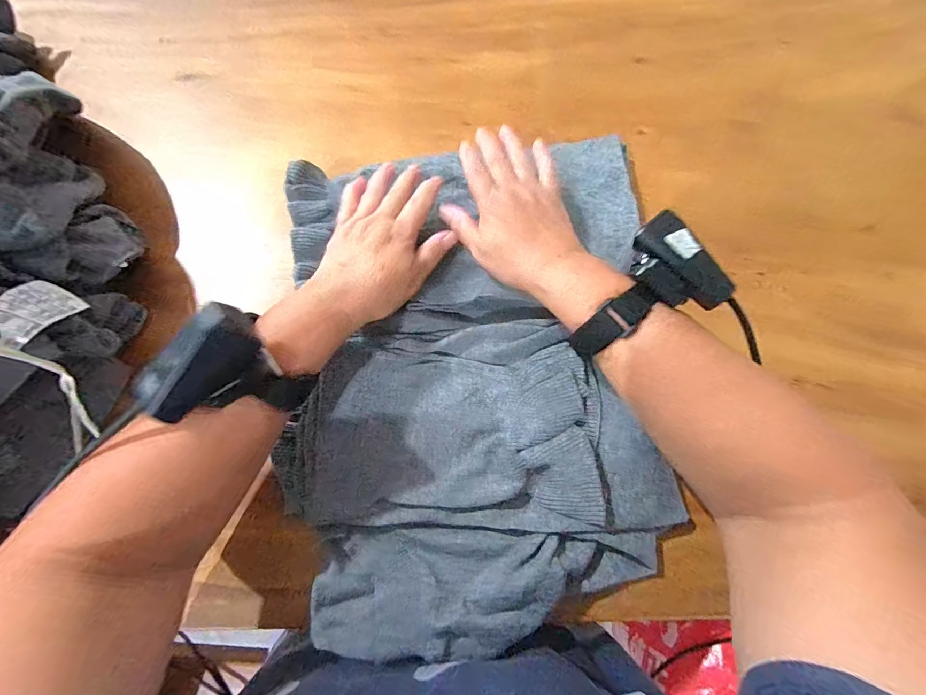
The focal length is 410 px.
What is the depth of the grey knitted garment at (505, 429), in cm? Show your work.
Edges: (553, 146), (549, 620)
Real size ≈ 38.1 cm
Size in the image = √((553 - 549)² + (620 - 146)²) = 474 px
Distance from the camera = focal length × real size / size in the image = 410 × 38.1 / 474 = 33.0 cm
